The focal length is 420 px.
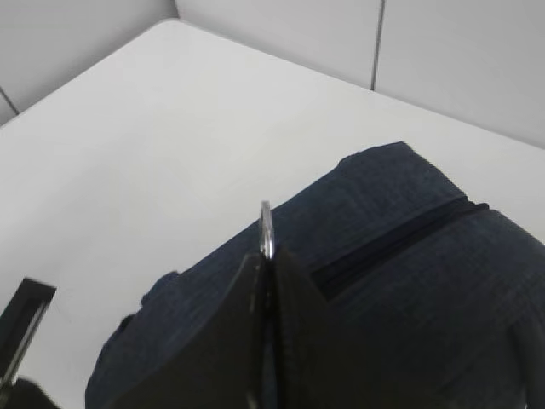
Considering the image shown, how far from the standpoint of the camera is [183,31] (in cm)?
74.4

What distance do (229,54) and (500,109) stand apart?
1.313ft

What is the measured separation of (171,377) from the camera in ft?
0.21

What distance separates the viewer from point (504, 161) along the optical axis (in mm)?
434

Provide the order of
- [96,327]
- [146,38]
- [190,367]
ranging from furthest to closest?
[146,38]
[96,327]
[190,367]

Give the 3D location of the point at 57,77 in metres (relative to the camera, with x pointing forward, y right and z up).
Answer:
(0.674, -0.347, 0.178)

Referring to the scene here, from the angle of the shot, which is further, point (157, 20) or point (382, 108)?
point (157, 20)

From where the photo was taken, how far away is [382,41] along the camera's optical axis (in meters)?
0.50

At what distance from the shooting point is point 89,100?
0.65 meters

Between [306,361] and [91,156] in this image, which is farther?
[91,156]

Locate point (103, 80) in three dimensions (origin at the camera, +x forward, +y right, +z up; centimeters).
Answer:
(68.1, -27.7, 17.6)

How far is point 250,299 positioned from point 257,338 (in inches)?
0.53

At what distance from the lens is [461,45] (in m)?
0.44

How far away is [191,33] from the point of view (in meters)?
0.73

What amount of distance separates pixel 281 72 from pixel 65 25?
1.110 ft

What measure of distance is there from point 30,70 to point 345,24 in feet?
1.54

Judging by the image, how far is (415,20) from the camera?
454 millimetres

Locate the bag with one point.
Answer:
(408,282)
